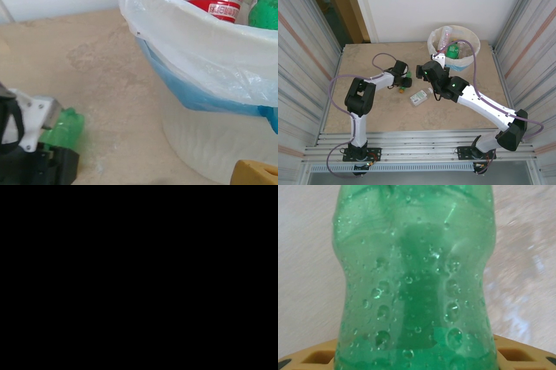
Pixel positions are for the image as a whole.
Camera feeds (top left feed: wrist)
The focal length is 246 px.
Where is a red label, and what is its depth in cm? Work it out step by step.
Position in the image: (216, 8)
Edge pixels: (189, 0), (237, 13)
Apparent size = √((237 − 189)² + (13 − 0)²) = 50 px
True size ≈ 3.7 cm
Depth = focal length × true size / apparent size = 246 × 3.7 / 50 = 18.2 cm
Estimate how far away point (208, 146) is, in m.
0.253
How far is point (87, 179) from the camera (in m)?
0.389
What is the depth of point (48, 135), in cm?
36.1
